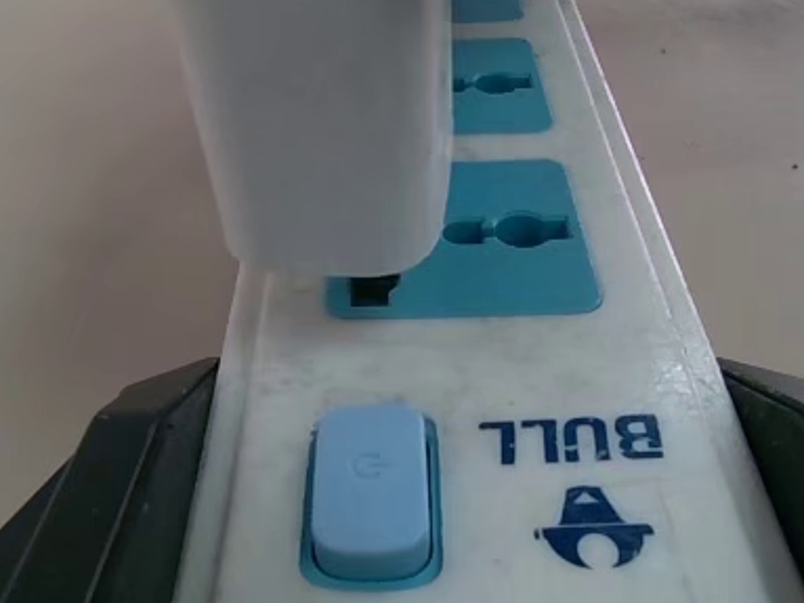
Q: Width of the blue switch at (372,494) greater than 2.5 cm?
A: no
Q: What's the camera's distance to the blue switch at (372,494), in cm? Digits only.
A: 7.6
